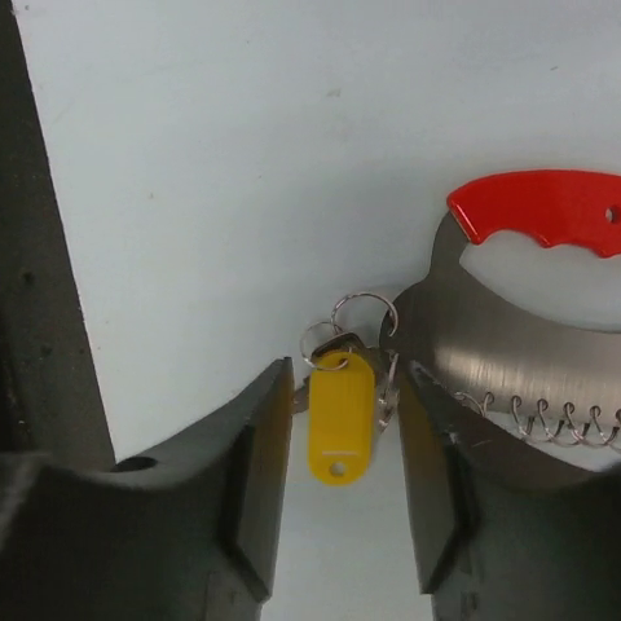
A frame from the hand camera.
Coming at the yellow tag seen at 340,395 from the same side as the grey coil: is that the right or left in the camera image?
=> right
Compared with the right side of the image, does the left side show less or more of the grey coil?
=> less
